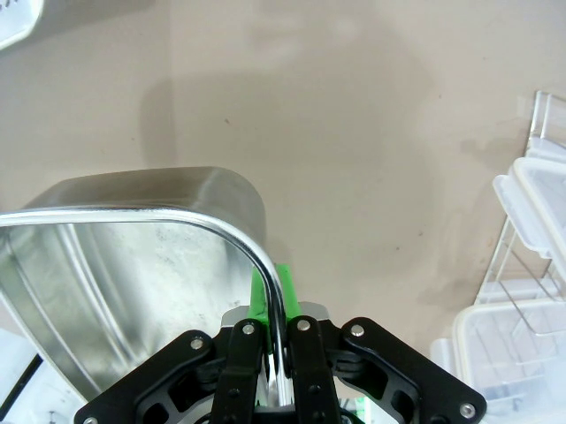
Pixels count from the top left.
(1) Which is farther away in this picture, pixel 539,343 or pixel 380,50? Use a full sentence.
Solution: Of pixel 539,343 and pixel 380,50, the more remote from the camera is pixel 539,343.
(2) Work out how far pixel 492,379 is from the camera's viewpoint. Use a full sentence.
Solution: The depth of pixel 492,379 is 222 mm.
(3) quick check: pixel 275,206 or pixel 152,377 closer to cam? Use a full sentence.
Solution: Depth-wise, of pixel 275,206 and pixel 152,377, the nearer is pixel 152,377.
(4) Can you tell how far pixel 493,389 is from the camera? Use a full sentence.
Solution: From the viewpoint of this photo, pixel 493,389 is 215 mm away.
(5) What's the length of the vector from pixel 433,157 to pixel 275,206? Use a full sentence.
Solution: The distance from pixel 433,157 to pixel 275,206 is 133 mm.
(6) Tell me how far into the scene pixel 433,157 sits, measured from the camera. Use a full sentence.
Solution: Relative to the camera, pixel 433,157 sits at a depth of 231 mm.
